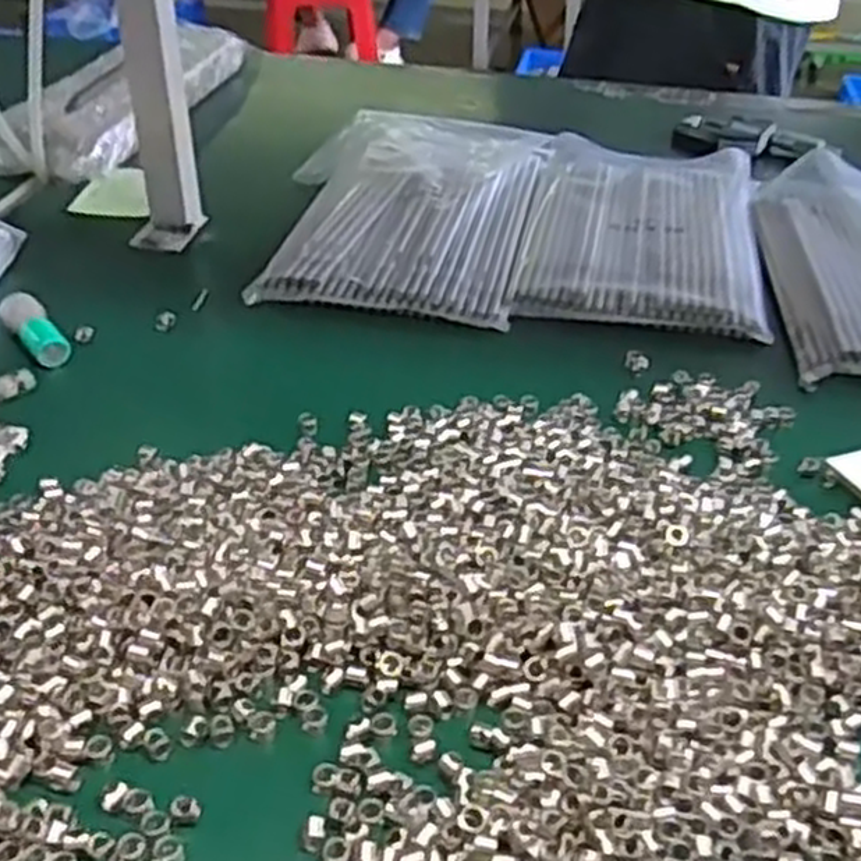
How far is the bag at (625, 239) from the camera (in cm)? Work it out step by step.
Opposite edges: (509, 291), (764, 292)
Real size ≈ 20.7 cm
Size in pixels = √((764 - 509)² + (292 - 291)²) = 255 px
Focal length ≈ 1040 px
Depth = focal length × real size / size in pixels = 1040 × 20.7 / 255 = 84.4 cm
